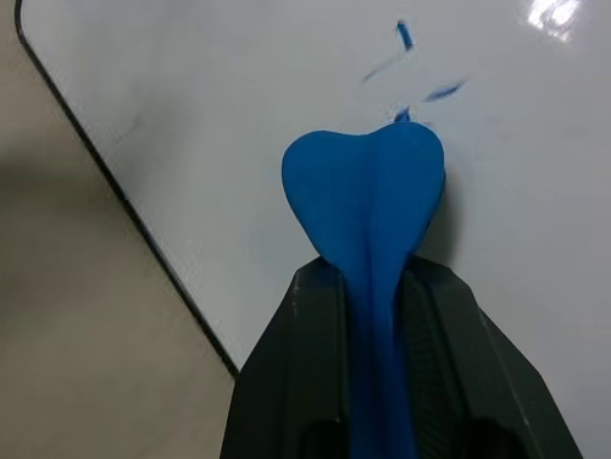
Does the spot at (61,166) lie beyond 42 cm of the camera?
Nope
Does the gap between the lens and the spot at (457,109) exceed 20 cm?
Nope
whats closer to the camera the spot at (489,183) or the spot at (318,81)
Use a full sentence.
The nearer to the camera, of the spot at (489,183) and the spot at (318,81), is the spot at (489,183).
Could you estimate how far the spot at (340,86) is from the camera? No need to be exact. Use a full sentence.
The depth of the spot at (340,86) is 12 cm.
In this picture, how far from the camera is the spot at (357,21)? No need to be exact. Use a full sentence.
The estimated depth of the spot at (357,21) from the camera is 12 cm.
